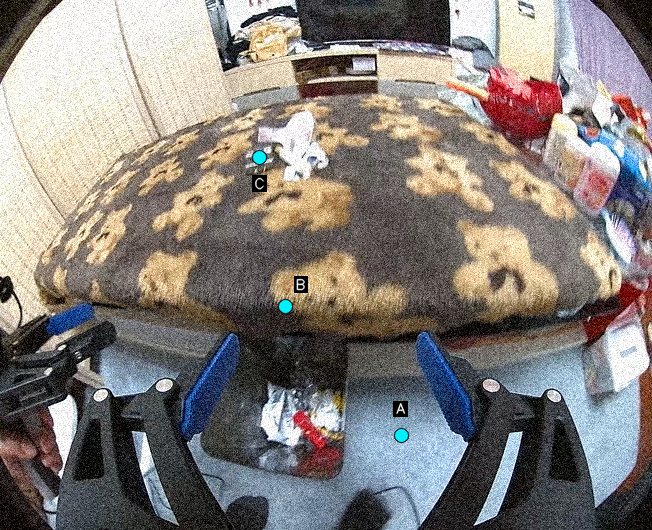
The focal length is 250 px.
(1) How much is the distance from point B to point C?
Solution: 21.9 cm.
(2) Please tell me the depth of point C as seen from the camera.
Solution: 30.8 cm.
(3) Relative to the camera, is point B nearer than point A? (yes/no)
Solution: Yes.
